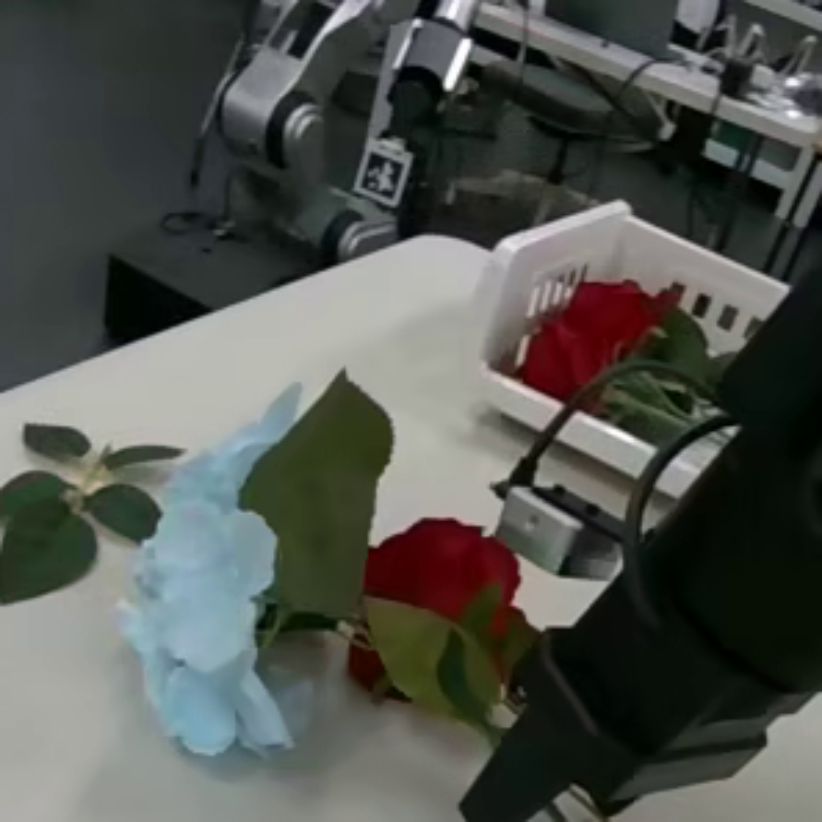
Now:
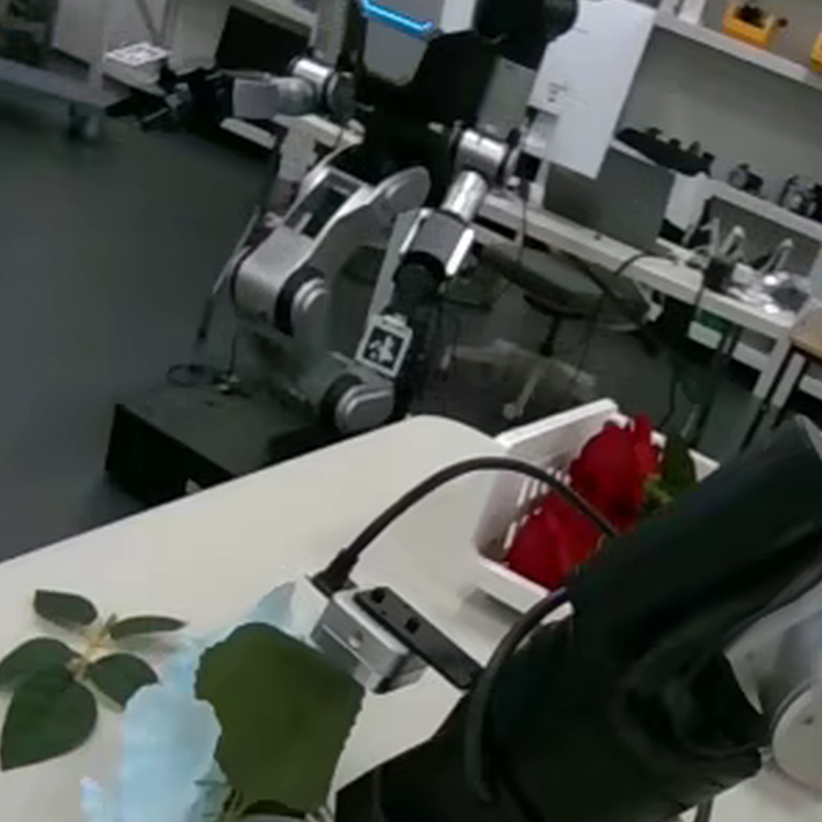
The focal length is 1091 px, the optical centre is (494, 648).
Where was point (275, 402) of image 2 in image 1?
[274, 245]
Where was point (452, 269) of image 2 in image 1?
[450, 85]
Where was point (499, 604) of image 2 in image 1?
[514, 423]
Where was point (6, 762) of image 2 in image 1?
[5, 597]
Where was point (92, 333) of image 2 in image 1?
[80, 184]
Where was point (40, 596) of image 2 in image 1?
[29, 429]
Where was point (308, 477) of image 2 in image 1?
[306, 301]
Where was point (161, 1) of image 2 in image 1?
out of view
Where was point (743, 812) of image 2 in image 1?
hidden
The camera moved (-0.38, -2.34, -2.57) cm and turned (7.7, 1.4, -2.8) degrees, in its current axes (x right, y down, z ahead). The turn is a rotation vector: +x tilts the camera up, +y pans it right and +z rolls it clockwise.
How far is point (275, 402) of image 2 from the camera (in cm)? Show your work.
Same point in image 1: (274, 245)
Lens distortion: small
Without the rotation = (274, 245) rotated by (-7.7, -1.4, 2.8) degrees = (271, 393)
Shift in y = 393 - 402 = -9 px, too small to triangulate
Depth by eye ≈ 265.5 cm
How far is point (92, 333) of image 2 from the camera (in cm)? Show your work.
Same point in image 1: (80, 184)
Lens distortion: small
Without the rotation = (80, 184) rotated by (-7.7, -1.4, 2.8) degrees = (88, 326)
Shift in y = 326 - 333 = -7 px, too small to triangulate
Depth by eye ≈ 324.1 cm
